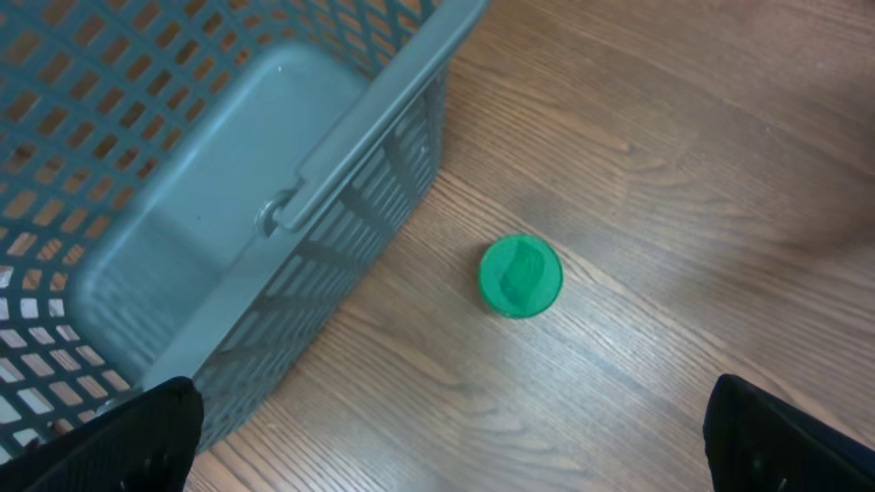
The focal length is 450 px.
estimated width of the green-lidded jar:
0.064 m
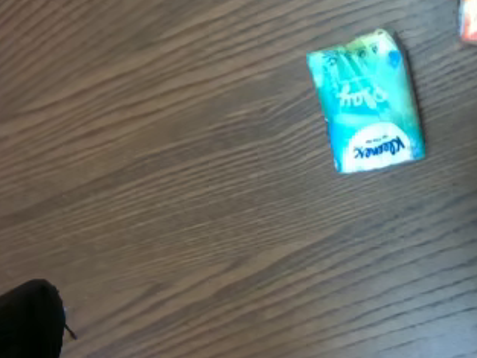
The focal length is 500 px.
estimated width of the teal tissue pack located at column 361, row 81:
0.049 m
